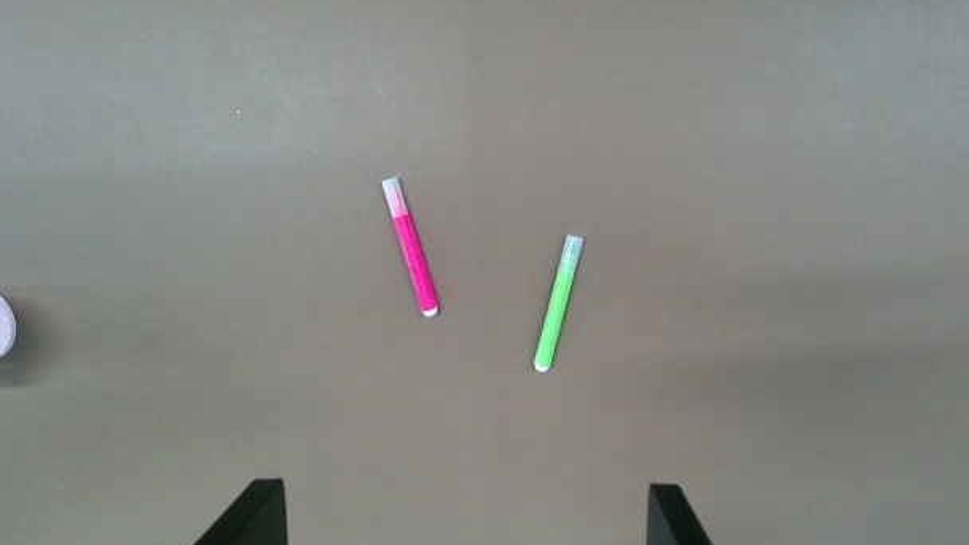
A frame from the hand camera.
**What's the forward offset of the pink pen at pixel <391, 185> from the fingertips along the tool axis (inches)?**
16.3

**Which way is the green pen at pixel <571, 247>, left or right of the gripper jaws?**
right

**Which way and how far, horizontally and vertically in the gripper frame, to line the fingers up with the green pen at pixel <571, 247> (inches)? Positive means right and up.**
(2.6, 1.5)

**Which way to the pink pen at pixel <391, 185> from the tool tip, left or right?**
left

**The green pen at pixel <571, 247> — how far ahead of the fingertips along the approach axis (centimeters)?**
40.7

